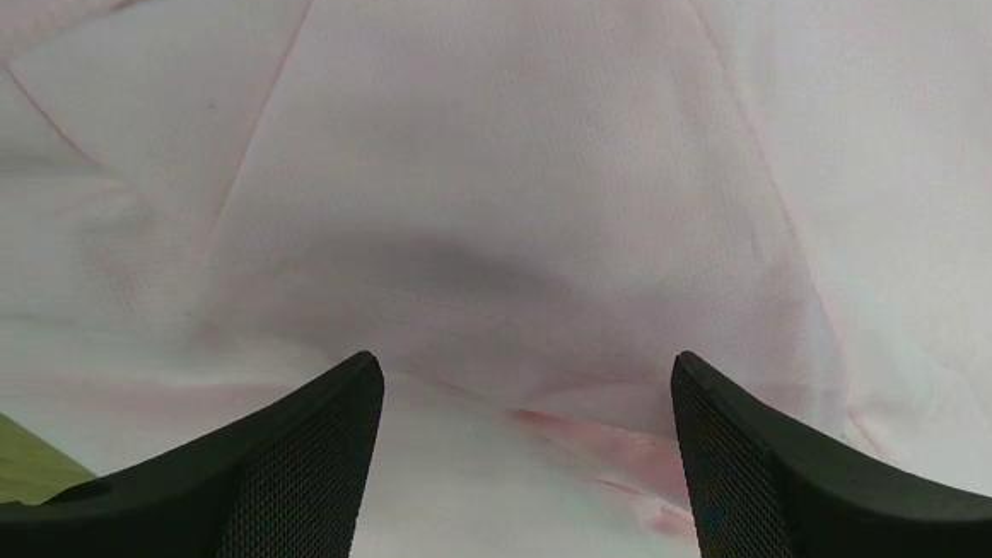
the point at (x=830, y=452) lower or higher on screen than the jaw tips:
lower
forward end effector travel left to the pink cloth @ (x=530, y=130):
5.1 cm
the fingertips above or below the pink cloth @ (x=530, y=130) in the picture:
below
